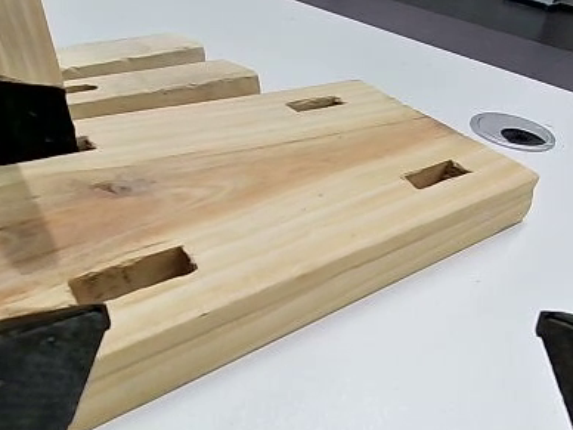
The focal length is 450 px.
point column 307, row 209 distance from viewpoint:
171 mm
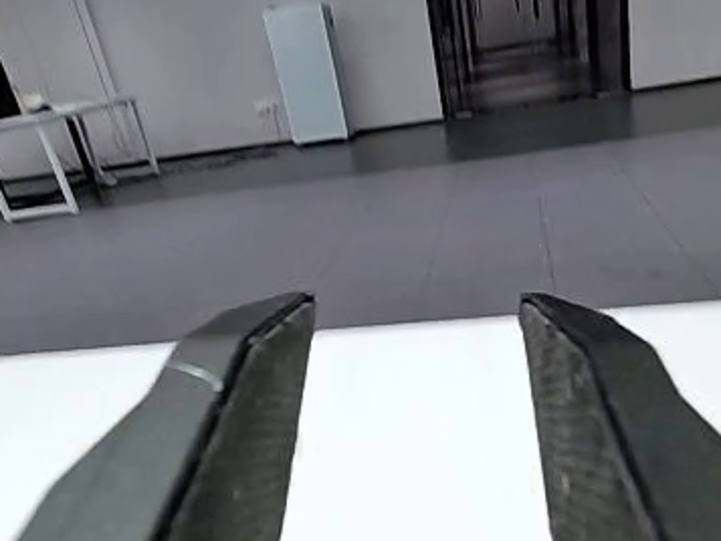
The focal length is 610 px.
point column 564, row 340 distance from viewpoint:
75 mm
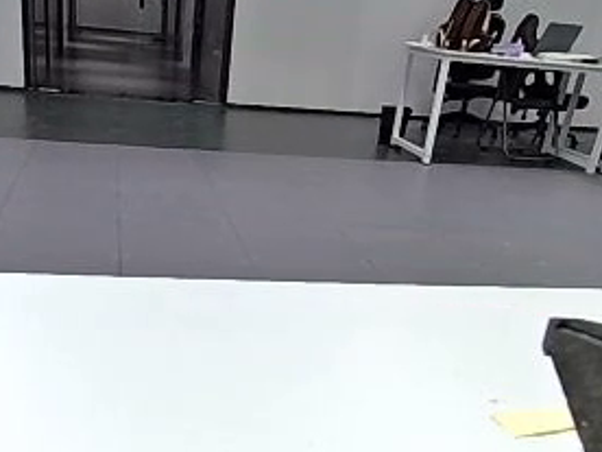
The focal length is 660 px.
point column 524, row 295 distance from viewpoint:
475 mm
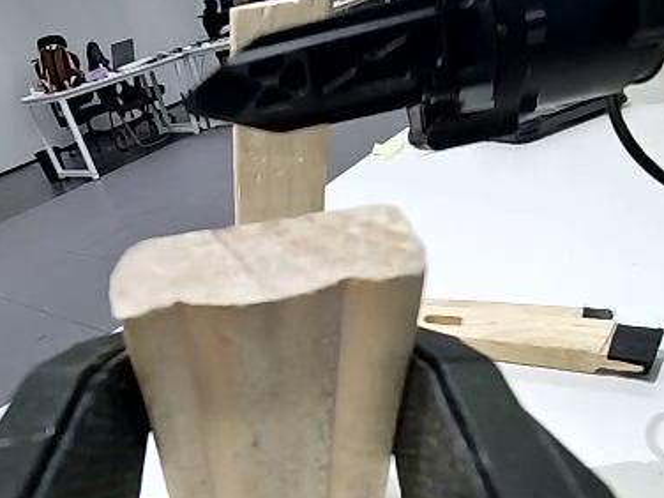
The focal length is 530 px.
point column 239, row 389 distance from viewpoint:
73 mm
